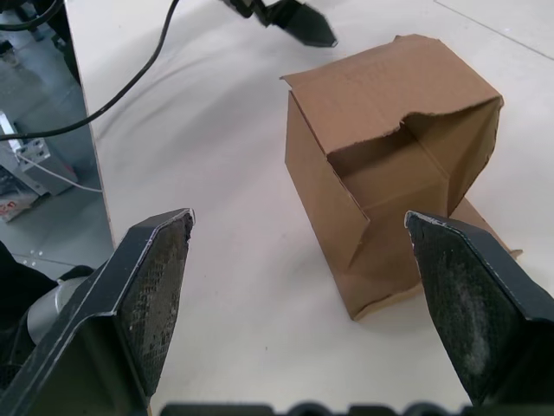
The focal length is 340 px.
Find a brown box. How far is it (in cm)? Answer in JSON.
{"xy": [391, 127], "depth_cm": 16.4}
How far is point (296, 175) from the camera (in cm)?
22.8
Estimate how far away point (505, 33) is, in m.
0.30
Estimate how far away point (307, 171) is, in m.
0.20
